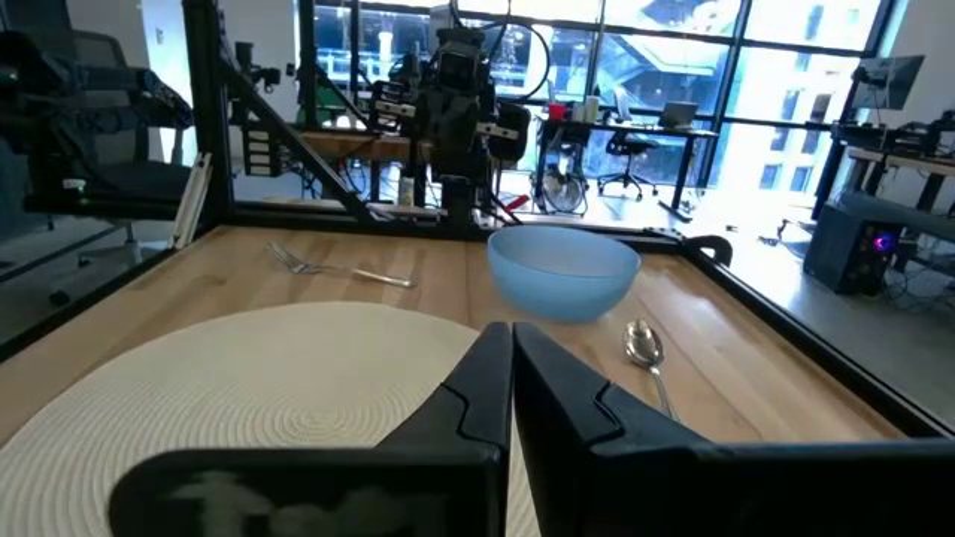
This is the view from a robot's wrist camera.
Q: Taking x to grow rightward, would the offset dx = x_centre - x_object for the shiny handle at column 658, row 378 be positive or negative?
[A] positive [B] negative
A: [B] negative
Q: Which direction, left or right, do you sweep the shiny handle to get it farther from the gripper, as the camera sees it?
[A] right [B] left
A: [A] right
